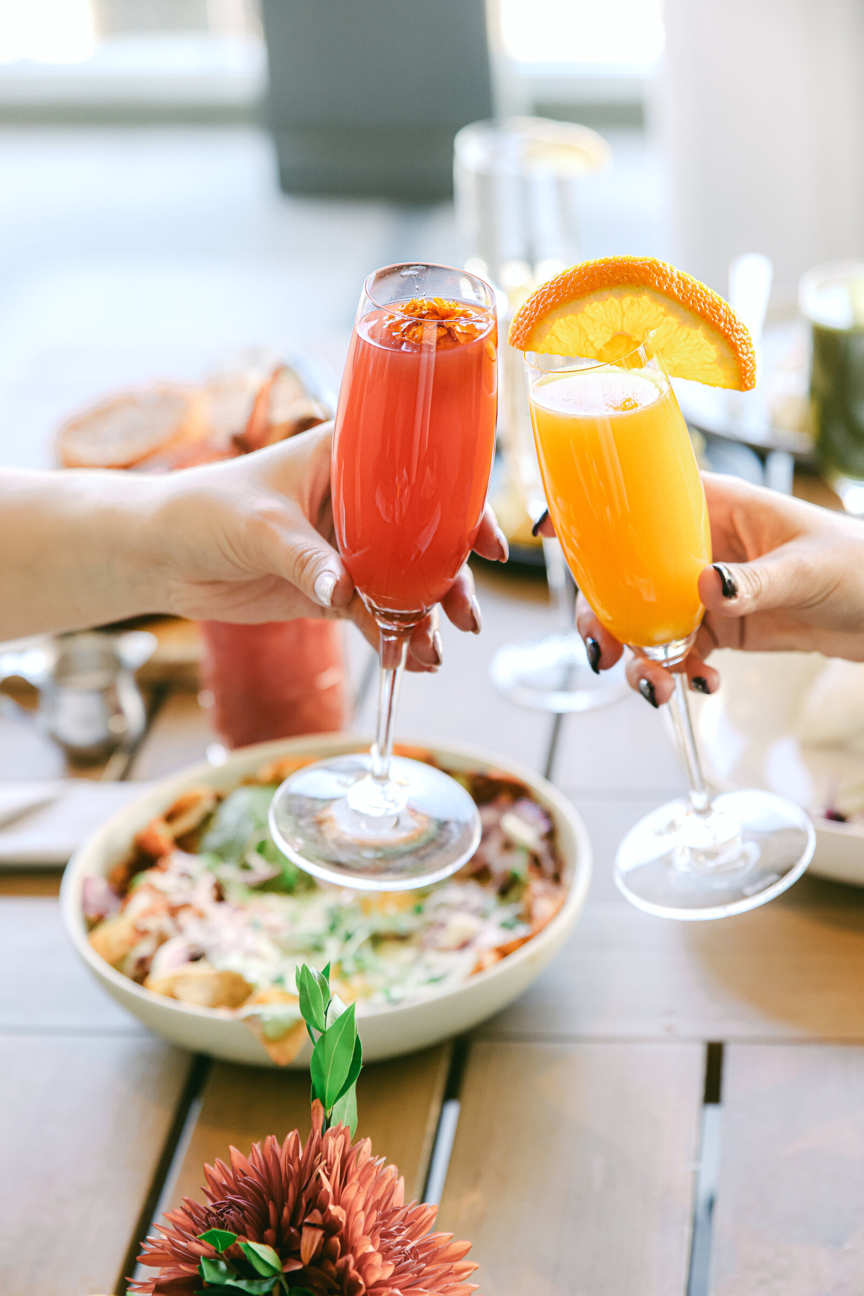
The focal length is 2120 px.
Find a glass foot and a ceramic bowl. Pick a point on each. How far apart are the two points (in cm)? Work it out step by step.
Glass foot: at (376, 823), depth ≈ 75.5 cm
Ceramic bowl: at (372, 1021), depth ≈ 72.9 cm
Gap across the image ≈ 6.6 cm
Depth gap = 75.5 - 72.9 = 2.6 cm
Total distance = sqrt(gap across the image^2 + depth gap^2) = sqrt(6.6^2 + 2.6^2) = 7.1 cm
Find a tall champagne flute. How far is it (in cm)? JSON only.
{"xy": [399, 565], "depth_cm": 71.8}
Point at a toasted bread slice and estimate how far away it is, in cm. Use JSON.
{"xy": [132, 428], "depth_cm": 114.4}
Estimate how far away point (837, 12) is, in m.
1.584
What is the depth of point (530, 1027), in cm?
77.9
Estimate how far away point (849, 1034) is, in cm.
76.0
